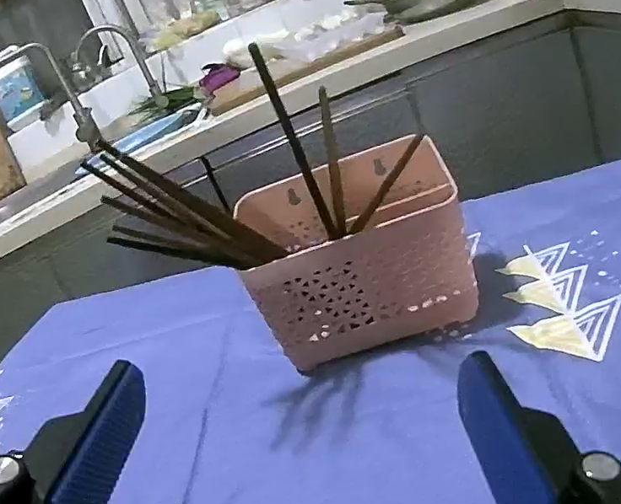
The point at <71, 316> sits twenty-six inches from the camera.
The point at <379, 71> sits thirty-four inches from the camera.
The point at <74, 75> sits fifty inches from the camera.
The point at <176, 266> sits thirty-eight inches from the camera.
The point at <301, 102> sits thirty-four inches from the camera.
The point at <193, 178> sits thirty-six inches from the camera.
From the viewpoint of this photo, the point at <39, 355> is twenty-four inches away.
